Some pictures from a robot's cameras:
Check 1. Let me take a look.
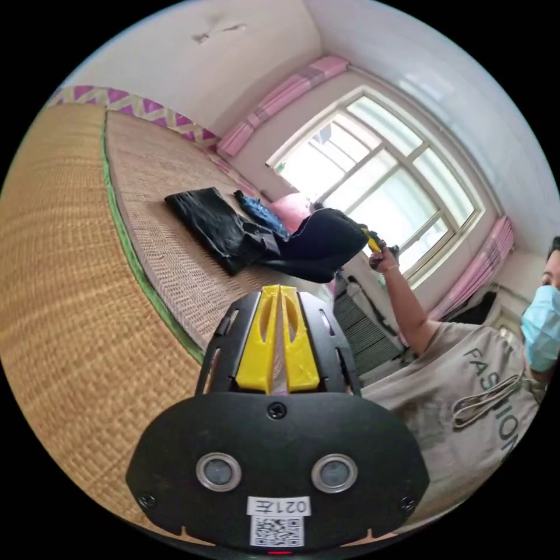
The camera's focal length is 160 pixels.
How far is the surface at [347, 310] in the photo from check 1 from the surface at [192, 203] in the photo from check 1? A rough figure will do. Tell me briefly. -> Around 145 cm.
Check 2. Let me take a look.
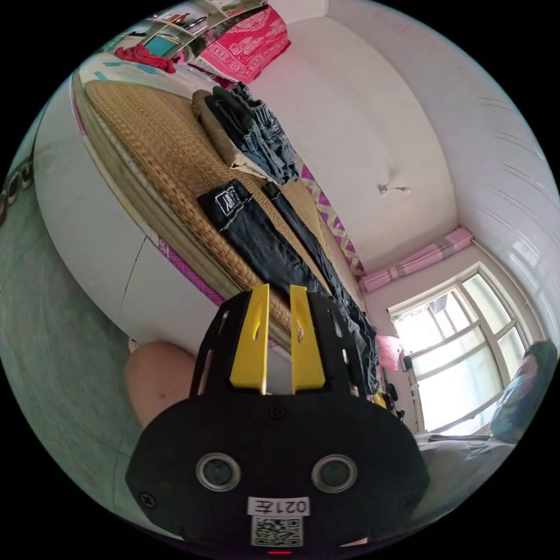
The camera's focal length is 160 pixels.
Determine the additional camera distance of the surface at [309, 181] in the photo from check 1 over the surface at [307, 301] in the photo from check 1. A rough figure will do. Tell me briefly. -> 142 cm behind.
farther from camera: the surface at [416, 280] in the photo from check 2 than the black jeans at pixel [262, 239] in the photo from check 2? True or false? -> True.
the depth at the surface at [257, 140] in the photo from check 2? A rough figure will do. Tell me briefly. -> It's 30 cm away.
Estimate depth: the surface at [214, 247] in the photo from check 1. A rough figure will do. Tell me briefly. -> Around 31 cm.
